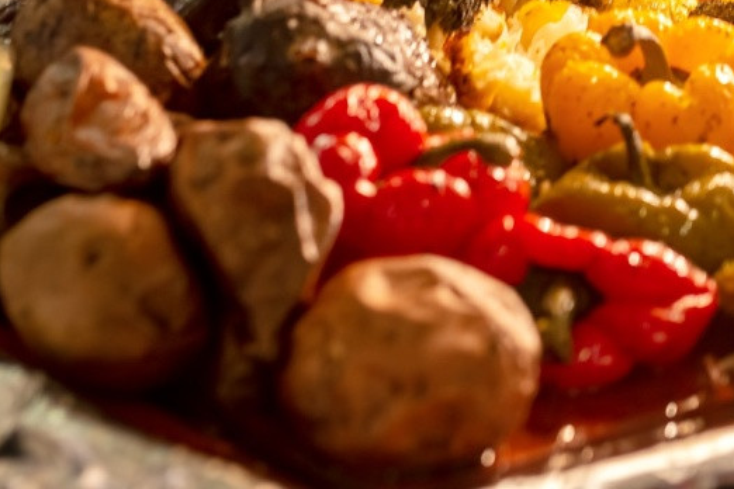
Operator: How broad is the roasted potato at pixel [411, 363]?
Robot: 3.1 inches
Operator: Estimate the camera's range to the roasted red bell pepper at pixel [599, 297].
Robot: 31.5 inches
